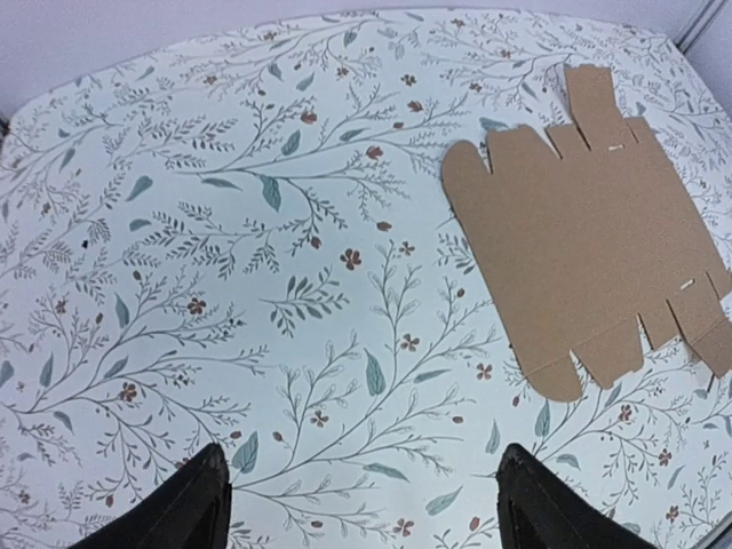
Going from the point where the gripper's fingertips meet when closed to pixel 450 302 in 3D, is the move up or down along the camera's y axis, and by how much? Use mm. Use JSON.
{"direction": "up", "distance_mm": 25}

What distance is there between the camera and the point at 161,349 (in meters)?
0.27

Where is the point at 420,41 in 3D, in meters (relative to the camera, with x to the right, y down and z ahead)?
(0.068, -0.267, 0.405)

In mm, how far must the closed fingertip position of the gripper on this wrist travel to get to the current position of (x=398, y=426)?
186

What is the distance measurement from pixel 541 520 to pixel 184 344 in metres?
0.27

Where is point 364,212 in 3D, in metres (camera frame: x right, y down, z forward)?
(0.001, -0.046, 0.322)

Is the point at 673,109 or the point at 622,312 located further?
the point at 673,109

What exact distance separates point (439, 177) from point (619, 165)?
225 millimetres

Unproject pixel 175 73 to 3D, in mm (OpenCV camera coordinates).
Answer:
(-212, -220, 370)

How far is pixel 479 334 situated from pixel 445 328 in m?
0.03

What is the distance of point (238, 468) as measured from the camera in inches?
9.77

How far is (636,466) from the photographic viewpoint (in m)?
0.26

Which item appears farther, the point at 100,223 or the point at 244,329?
the point at 100,223

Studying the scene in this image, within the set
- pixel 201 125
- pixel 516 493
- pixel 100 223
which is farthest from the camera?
pixel 201 125

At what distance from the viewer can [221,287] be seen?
0.961ft

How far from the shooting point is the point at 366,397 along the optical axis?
0.27 m

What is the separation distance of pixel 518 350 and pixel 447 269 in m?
0.09

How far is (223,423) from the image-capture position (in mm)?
258

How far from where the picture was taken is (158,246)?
11.85 inches

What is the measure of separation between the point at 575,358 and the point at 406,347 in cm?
14.8

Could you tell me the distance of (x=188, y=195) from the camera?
31.9 centimetres

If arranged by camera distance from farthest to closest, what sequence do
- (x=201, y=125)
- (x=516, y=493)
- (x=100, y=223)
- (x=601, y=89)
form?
(x=601, y=89), (x=201, y=125), (x=100, y=223), (x=516, y=493)

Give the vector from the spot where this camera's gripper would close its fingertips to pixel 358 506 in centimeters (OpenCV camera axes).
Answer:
(-0.3, 11.8, 15.2)

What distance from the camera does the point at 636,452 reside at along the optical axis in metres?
0.26

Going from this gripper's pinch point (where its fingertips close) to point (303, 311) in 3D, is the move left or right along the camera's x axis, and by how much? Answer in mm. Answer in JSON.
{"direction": "left", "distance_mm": 45}

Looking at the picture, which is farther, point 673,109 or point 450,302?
point 673,109

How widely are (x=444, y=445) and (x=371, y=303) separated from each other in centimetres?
12.1
